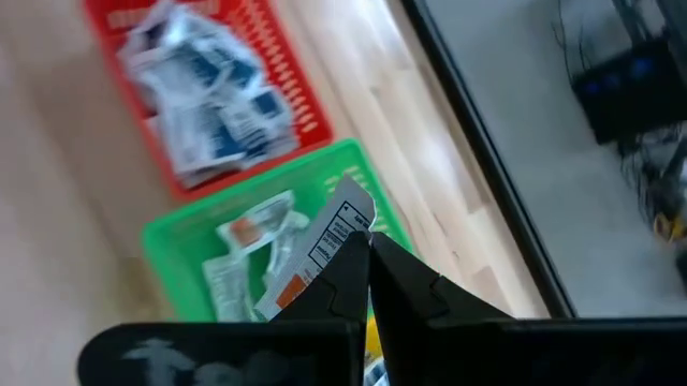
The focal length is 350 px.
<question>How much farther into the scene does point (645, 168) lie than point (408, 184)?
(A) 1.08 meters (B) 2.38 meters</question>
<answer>B</answer>
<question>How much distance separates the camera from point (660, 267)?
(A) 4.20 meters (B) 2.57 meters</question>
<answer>B</answer>
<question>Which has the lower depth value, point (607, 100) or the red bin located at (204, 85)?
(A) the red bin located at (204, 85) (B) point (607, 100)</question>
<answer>A</answer>
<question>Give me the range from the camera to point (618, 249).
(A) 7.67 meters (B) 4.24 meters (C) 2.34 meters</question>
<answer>C</answer>
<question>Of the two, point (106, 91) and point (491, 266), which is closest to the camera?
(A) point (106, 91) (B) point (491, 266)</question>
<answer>A</answer>
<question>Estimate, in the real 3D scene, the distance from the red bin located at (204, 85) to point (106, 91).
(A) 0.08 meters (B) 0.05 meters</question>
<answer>A</answer>
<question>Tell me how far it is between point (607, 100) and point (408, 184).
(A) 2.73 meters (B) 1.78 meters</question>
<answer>A</answer>
